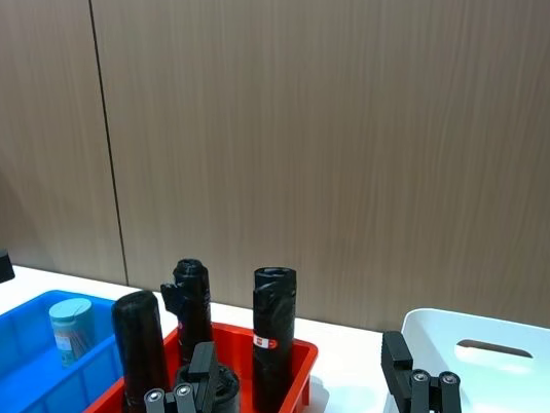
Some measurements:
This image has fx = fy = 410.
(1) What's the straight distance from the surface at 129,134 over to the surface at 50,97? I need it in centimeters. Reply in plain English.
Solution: The vector from the surface at 129,134 to the surface at 50,97 has a length of 15.9 centimeters.
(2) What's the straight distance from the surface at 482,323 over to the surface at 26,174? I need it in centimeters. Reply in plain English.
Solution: The vector from the surface at 482,323 to the surface at 26,174 has a length of 79.4 centimeters.
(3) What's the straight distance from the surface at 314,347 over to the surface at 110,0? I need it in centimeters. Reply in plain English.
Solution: The vector from the surface at 314,347 to the surface at 110,0 has a length of 57.5 centimeters.
